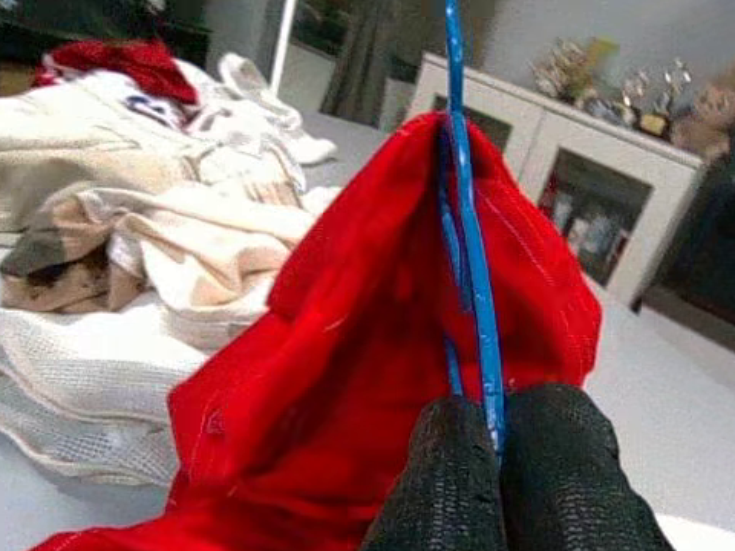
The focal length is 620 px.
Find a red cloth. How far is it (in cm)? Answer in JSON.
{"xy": [147, 61], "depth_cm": 74.2}
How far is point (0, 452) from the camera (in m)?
0.284
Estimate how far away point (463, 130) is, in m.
0.147
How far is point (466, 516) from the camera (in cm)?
6.3
